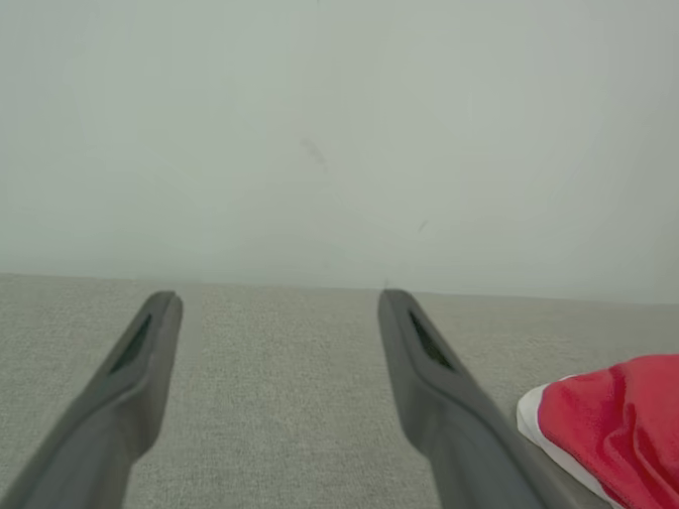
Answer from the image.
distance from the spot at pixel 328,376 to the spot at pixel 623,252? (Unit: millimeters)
609 millimeters

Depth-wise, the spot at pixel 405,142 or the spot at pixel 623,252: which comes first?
the spot at pixel 405,142

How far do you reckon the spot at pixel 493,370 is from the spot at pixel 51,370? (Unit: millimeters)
294 millimeters

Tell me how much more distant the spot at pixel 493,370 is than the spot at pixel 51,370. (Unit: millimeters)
90 millimeters

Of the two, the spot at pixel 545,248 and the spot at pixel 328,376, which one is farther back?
the spot at pixel 545,248

